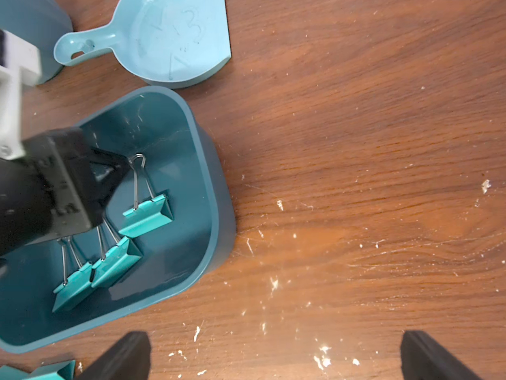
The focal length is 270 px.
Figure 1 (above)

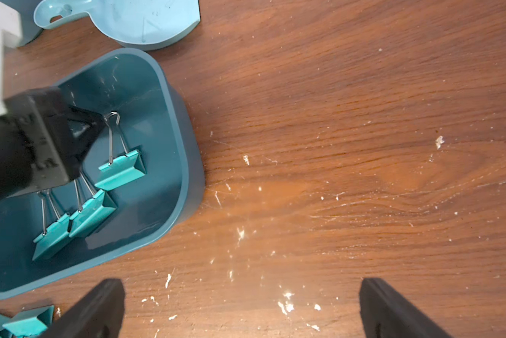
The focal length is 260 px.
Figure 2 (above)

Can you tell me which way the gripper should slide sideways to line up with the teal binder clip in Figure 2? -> left
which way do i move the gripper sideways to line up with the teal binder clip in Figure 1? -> left
